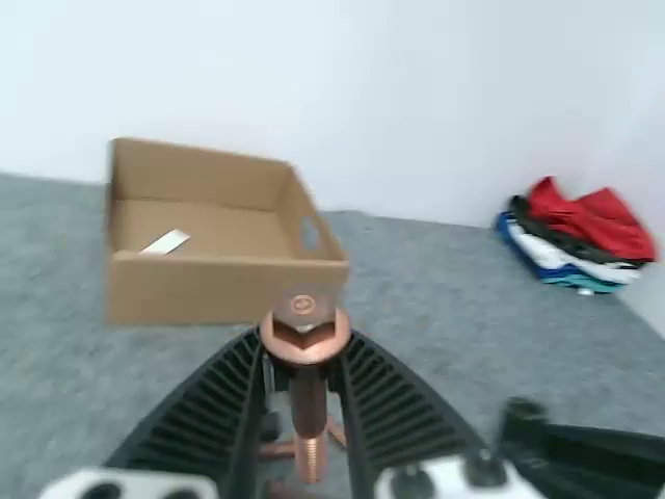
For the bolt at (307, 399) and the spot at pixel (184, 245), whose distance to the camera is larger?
The spot at pixel (184, 245).
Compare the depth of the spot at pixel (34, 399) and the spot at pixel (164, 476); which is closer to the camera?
The spot at pixel (164, 476).
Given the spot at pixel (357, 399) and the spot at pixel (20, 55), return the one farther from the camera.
The spot at pixel (20, 55).
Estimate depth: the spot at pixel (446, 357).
Roughly 46 cm.
